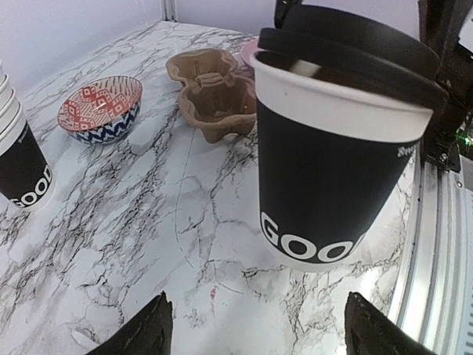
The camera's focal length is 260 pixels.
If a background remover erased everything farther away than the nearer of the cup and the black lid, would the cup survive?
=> no
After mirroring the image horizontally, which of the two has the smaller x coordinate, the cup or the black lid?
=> the black lid
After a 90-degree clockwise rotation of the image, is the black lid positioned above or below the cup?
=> below
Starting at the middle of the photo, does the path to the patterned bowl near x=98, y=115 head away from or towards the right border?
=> away from
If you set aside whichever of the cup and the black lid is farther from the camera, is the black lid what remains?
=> yes
